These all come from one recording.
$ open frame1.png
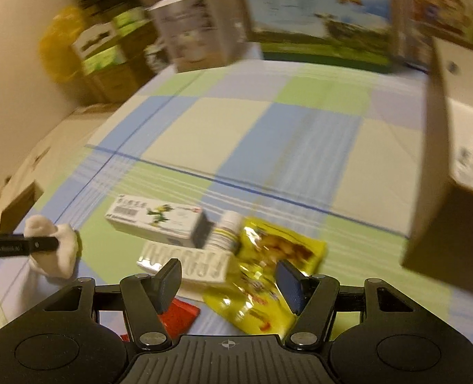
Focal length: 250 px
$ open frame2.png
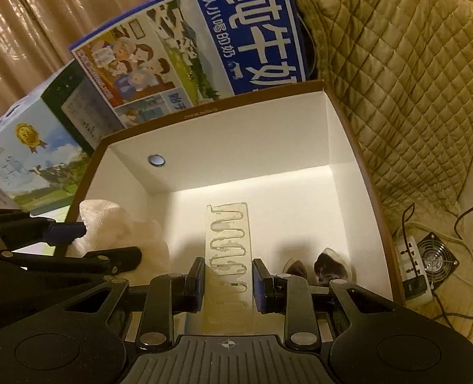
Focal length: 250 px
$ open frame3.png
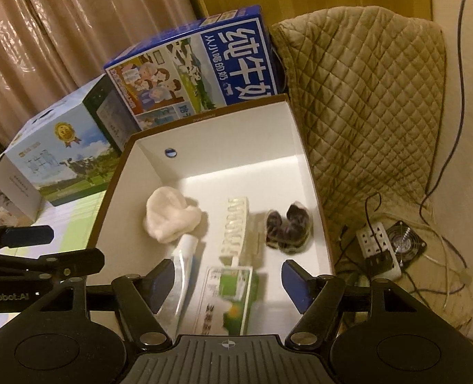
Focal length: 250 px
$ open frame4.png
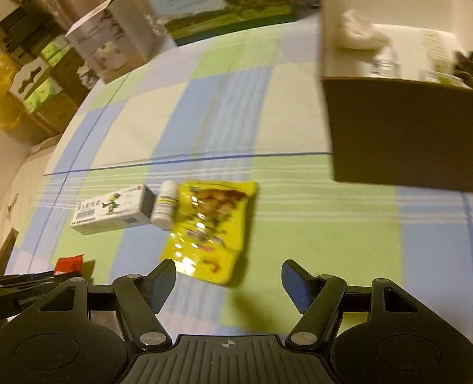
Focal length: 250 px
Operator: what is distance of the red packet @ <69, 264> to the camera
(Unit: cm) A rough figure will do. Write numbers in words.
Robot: twenty-five centimetres
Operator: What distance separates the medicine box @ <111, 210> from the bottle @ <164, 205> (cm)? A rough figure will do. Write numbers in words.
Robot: eight centimetres
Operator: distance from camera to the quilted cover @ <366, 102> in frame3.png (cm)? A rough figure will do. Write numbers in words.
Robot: forty-six centimetres
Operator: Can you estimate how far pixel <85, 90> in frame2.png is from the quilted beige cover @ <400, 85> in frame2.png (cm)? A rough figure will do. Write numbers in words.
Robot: forty-seven centimetres
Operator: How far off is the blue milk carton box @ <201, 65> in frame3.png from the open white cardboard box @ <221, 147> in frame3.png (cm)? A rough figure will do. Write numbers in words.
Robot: fourteen centimetres
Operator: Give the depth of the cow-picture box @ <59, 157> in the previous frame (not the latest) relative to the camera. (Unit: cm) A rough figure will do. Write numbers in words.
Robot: forty-three centimetres
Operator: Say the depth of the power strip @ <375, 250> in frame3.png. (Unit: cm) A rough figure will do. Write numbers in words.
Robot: fifty-two centimetres
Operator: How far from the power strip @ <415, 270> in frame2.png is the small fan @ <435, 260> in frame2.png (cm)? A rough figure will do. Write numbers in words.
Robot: nine centimetres
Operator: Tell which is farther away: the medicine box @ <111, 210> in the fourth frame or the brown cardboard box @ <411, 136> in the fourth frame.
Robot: the medicine box
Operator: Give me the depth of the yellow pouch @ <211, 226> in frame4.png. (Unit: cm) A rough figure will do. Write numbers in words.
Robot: twenty-three centimetres
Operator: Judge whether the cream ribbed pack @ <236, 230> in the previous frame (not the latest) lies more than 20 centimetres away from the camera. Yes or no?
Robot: yes
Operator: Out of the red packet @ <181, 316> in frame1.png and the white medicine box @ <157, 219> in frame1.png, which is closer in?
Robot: the red packet
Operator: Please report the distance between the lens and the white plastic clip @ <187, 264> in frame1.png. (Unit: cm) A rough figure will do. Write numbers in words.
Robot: twenty centimetres
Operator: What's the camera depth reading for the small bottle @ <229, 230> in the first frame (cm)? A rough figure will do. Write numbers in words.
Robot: twenty-four centimetres
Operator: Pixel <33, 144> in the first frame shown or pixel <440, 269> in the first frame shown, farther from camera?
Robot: pixel <33, 144> in the first frame shown
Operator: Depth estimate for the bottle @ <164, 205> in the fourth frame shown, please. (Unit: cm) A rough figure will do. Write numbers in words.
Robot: twenty-five centimetres
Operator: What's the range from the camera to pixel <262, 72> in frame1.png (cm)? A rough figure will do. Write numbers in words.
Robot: forty-seven centimetres
